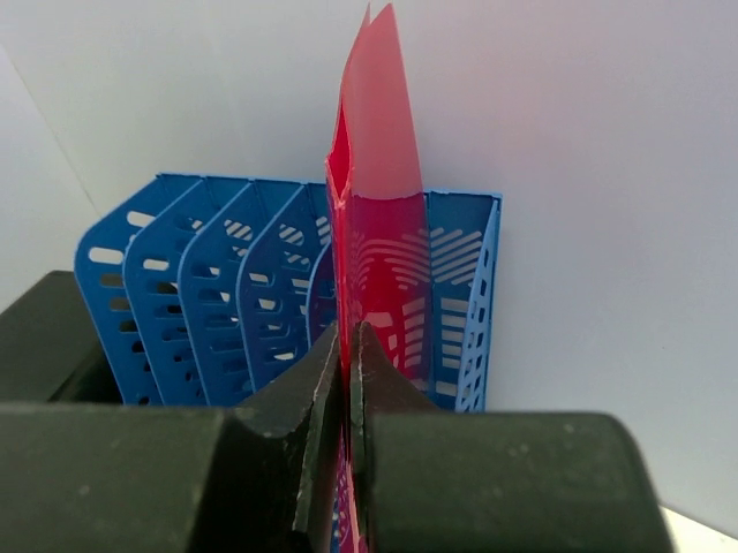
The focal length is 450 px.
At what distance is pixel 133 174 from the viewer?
0.615m

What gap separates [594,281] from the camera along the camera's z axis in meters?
0.350

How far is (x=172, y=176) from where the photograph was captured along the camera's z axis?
16.47 inches

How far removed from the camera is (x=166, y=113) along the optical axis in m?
0.503

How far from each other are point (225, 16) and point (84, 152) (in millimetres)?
384

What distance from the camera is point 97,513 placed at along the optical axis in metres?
0.030

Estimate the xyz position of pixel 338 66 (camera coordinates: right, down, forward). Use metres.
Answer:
(-0.025, -0.174, 0.360)

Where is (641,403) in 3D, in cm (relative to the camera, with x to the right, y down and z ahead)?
(23.8, 10.5, 39.1)

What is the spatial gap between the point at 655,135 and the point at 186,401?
0.429 meters

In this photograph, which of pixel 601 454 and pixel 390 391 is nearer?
pixel 601 454

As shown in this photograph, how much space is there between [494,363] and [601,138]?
0.818 feet

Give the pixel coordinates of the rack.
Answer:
[231,277]

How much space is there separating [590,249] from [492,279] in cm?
7.6

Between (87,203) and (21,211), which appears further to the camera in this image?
(87,203)

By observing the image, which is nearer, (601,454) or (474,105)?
(601,454)

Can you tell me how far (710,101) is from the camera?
246mm

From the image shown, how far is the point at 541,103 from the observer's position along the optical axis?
29.5 centimetres

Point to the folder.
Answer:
(375, 138)

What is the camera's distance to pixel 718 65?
0.774ft
